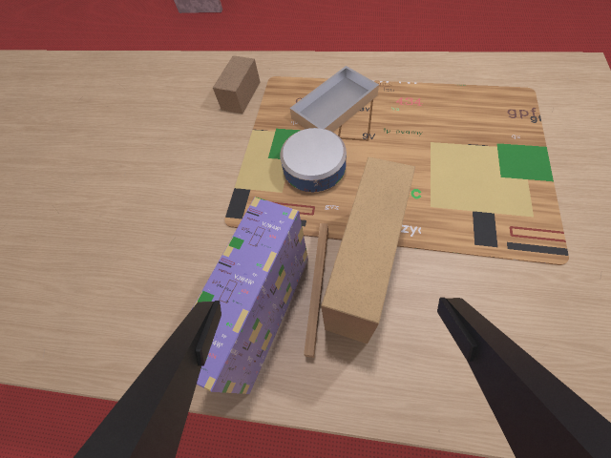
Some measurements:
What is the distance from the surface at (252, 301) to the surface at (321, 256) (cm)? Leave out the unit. 13
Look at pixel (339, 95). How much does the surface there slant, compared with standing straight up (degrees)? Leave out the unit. 90
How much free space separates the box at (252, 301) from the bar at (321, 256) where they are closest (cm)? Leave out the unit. 1
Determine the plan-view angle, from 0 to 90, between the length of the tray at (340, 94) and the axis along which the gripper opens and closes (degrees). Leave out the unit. 43
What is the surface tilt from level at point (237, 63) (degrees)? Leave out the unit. 0
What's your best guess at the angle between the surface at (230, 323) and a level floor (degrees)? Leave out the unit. 0
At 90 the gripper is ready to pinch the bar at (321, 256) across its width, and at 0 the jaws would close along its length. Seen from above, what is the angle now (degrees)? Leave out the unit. 82
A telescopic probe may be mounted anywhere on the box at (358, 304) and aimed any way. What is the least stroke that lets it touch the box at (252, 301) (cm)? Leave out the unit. 4
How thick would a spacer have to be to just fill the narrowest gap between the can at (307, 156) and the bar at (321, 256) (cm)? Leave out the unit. 5
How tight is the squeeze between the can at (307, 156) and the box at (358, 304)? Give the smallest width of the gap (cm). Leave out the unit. 5
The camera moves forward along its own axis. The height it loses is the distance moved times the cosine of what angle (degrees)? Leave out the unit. 28
